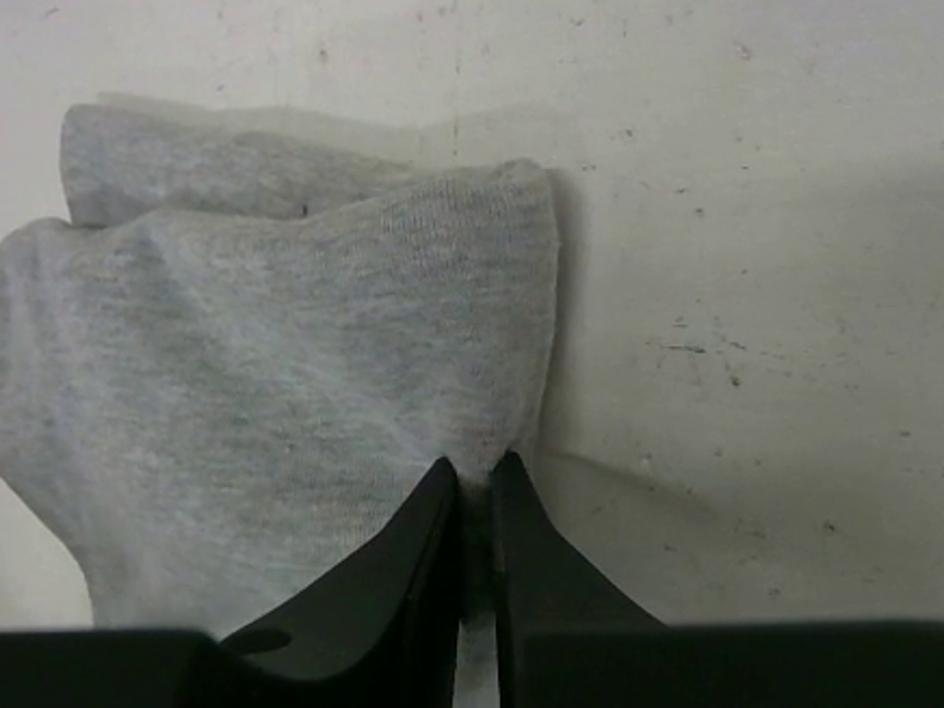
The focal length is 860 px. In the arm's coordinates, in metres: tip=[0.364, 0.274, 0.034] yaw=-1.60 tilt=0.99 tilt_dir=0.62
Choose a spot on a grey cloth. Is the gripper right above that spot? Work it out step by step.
Grey cloth: pixel (267, 323)
Where the gripper would land: (524, 460)
Offset right in the image ≈ -0.049 m
Offset up in the image ≈ 0.025 m
Image right, in the arm's axes = (cos(yaw), sin(yaw)) = (cos(-1.60), sin(-1.60)) = (-0.029, -1.000)
Image up, in the arm's axes = (-sin(yaw), cos(yaw)) = (1.000, -0.029)
Move = offset right × image right + offset up × image up = -0.049 × (-0.029, -1.000) + 0.025 × (1.000, -0.029) = (0.026, 0.048) m
Target = tip + move = (0.364, 0.274) + (0.026, 0.048) = (0.390, 0.322) m
Distance to move = √(0.026² + 0.048²) = 0.055 m
Lined up (within 0.02 m)? 0.055 ≥ 0.02, so no
